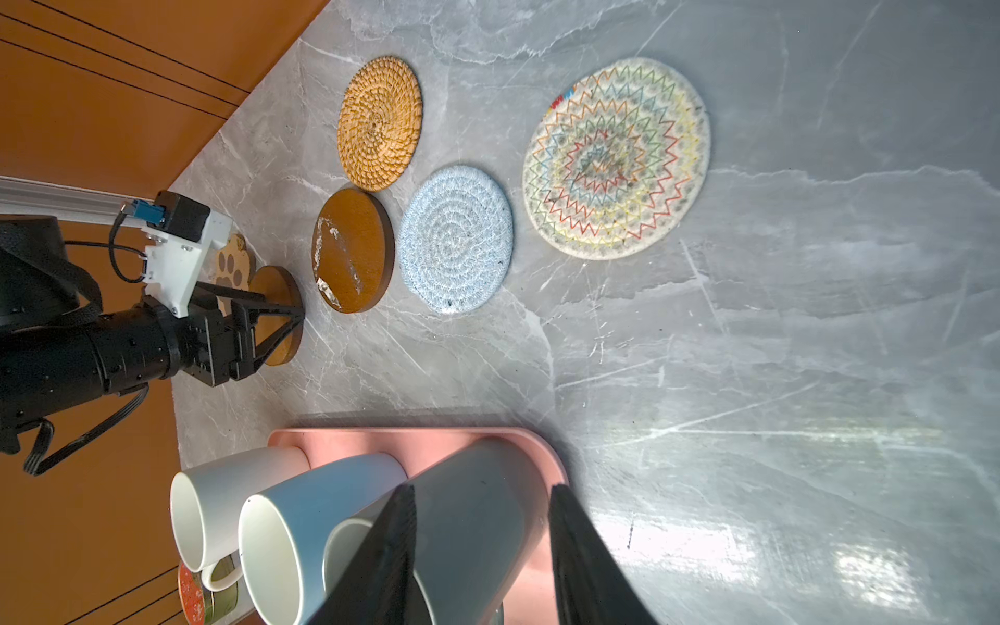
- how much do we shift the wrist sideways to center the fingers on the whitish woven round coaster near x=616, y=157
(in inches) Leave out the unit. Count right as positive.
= 3.0
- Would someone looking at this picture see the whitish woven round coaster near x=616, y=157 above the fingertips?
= yes
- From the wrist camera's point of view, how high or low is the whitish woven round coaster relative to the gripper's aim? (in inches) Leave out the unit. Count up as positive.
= 2.6
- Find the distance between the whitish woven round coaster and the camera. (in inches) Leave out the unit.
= 7.9
